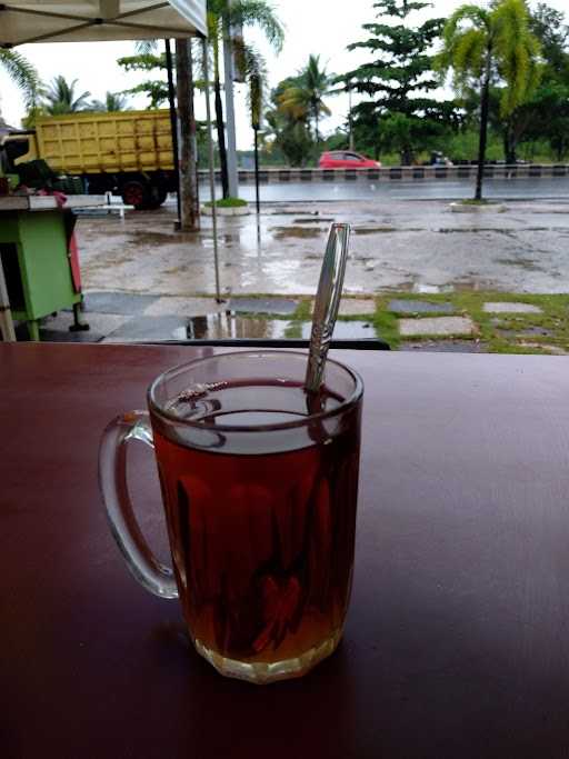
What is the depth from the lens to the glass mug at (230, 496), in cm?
35.4
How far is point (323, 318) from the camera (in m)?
0.375
